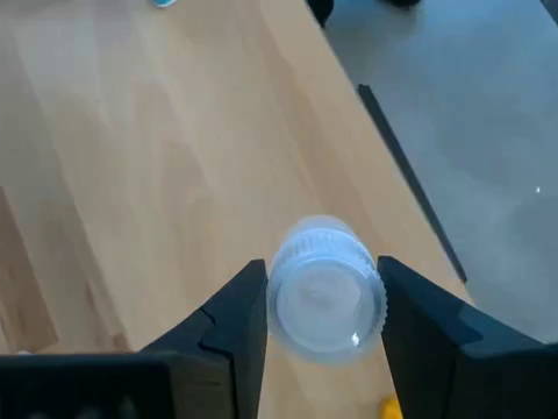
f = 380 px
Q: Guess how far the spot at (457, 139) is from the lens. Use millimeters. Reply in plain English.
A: The estimated depth of the spot at (457, 139) from the camera is 1266 millimeters.
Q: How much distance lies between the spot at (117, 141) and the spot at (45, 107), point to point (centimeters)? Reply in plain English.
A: The spot at (117, 141) and the spot at (45, 107) sit about 5.4 centimeters from each other.
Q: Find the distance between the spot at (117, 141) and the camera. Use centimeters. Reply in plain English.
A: Relative to the camera, the spot at (117, 141) sits at a depth of 24.3 centimeters.
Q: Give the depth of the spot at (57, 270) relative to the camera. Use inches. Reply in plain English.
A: The spot at (57, 270) sits 14.6 inches from the camera.
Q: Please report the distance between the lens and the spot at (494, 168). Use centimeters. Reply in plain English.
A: Looking through the camera, the spot at (494, 168) is about 125.0 centimeters away.
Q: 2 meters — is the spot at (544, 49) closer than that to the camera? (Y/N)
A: Y
